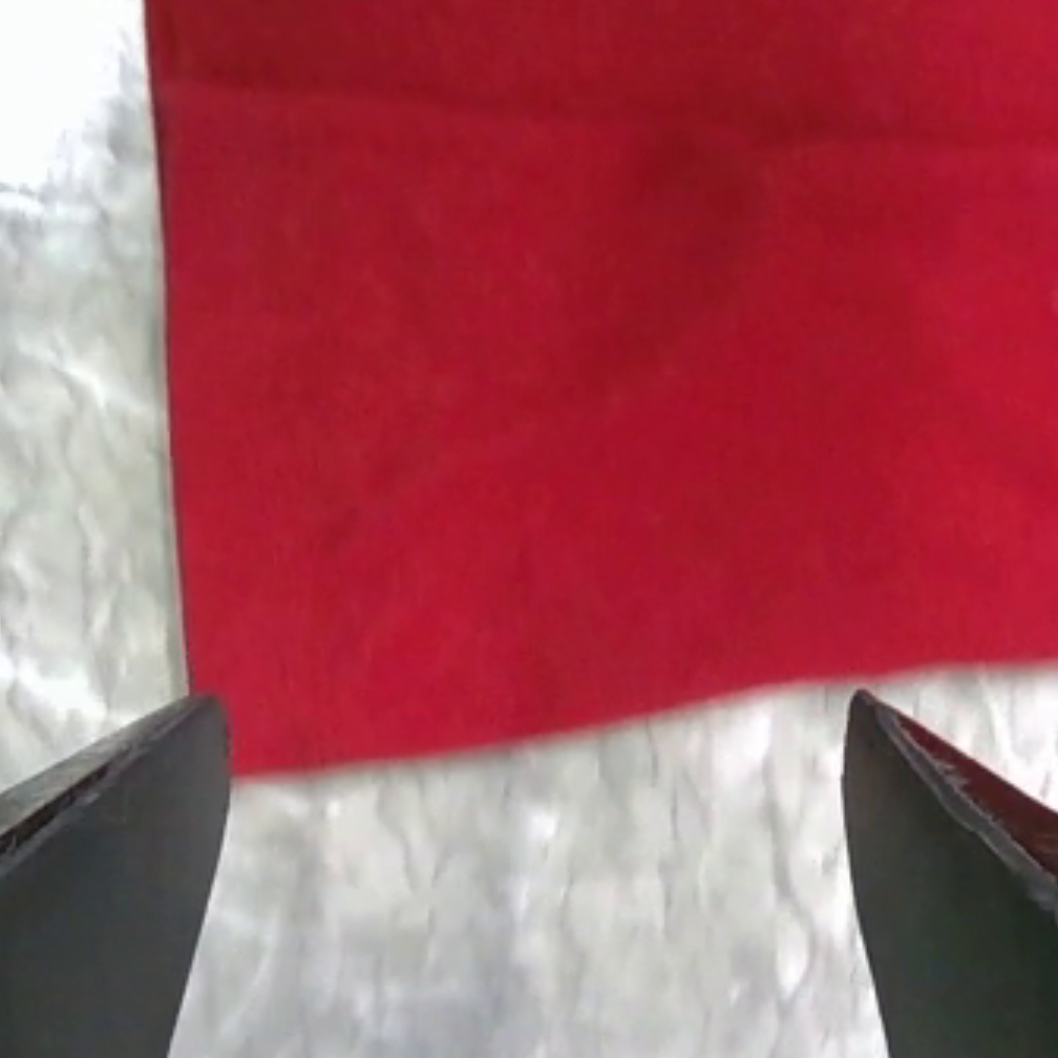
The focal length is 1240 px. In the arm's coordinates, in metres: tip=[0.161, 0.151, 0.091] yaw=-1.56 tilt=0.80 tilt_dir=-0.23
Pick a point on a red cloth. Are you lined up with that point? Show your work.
Red cloth: pixel (747, 253)
Where the gripper would land, going straight down: (444, 630)
Offset right in the picture ≈ 0.059 m
Offset up in the picture ≈ 0.069 m
Picture right, in the arm's axes = (cos(yaw), sin(yaw)) = (cos(-1.56), sin(-1.56)) = (0.011, -1.000)
Picture up, in the arm's axes = (-sin(yaw), cos(yaw)) = (1.000, 0.011)
Move = offset right × picture right + offset up × picture up = 0.059 × (0.011, -1.000) + 0.069 × (1.000, 0.011) = (0.070, -0.058) m
Target = tip + move = (0.161, 0.151) + (0.070, -0.058) = (0.231, 0.093) m
Distance to move = √(0.070² + (-0.058)²) = 0.091 m
Lined up (within 0.02 m)? 0.091 ≥ 0.02, so no
